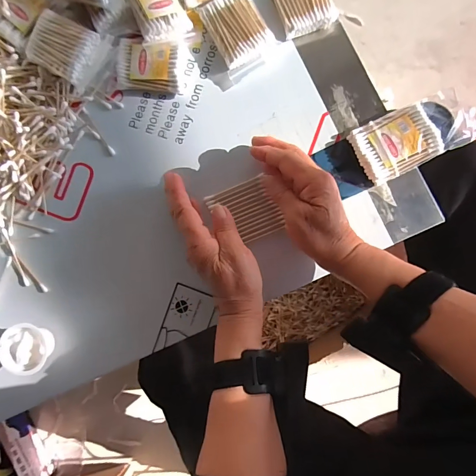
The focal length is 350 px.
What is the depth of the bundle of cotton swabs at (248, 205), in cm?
37.7
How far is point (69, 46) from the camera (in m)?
0.367
